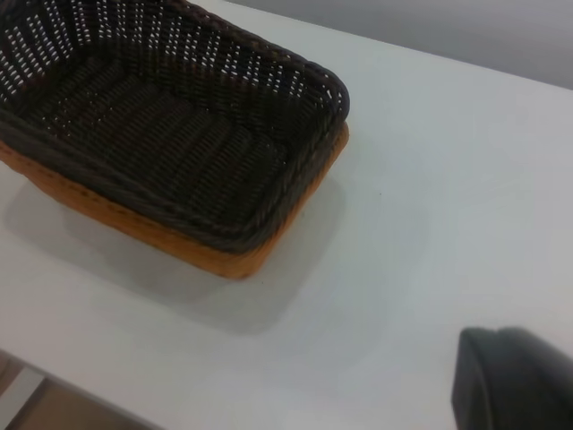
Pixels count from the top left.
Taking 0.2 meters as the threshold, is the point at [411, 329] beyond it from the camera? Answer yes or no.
yes
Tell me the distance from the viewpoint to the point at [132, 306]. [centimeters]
47.2 centimeters
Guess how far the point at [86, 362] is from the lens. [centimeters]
44.4 centimeters
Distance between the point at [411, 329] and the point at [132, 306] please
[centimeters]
23.7 centimeters
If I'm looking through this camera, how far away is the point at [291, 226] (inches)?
20.3 inches
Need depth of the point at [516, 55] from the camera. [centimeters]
69.0 centimeters
